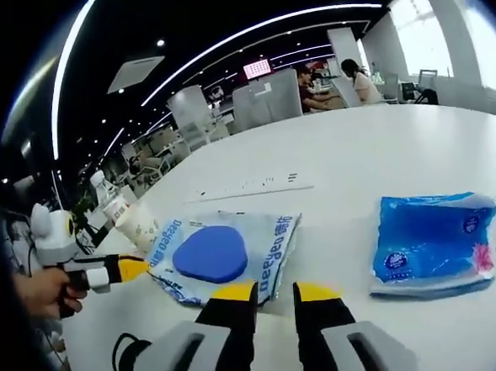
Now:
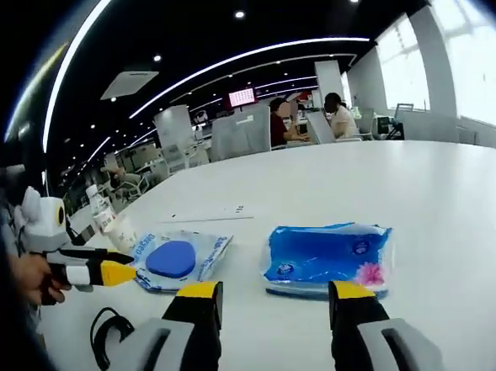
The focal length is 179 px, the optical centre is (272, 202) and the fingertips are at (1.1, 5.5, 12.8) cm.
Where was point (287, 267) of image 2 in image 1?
[398, 258]
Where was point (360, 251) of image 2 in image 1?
[470, 229]
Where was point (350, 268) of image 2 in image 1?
[466, 252]
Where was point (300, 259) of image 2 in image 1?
[410, 244]
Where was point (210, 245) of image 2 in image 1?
[267, 229]
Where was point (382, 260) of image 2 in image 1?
[490, 240]
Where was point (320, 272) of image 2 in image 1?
[441, 260]
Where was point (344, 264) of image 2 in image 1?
[457, 247]
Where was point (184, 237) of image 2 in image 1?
[224, 220]
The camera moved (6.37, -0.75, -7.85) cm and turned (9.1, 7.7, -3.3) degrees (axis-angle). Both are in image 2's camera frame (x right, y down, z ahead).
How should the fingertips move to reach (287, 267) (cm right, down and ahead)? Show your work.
Same point in image 1: (398, 258)
Lens distortion: too large to triangulate
Depth ~ 18.9 cm
Right of the camera ~ 1.7 cm
Down from the camera ~ 7.2 cm
Offset = (right, down, depth) - fingertips = (1.7, 7.2, 18.9) - (1.1, 5.5, 12.8) = (0.6, 1.7, 6.1) cm
Between the fingers? no
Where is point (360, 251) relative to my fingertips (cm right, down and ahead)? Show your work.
Same point in image 1: (470, 229)
Lens distortion: too large to triangulate
Depth ~ 17.4 cm
Right of the camera ~ 9.7 cm
Down from the camera ~ 5.3 cm
Offset = (right, down, depth) - fingertips = (9.7, 5.3, 17.4) - (1.1, 5.5, 12.8) = (8.6, -0.2, 4.6) cm
Between the fingers? no
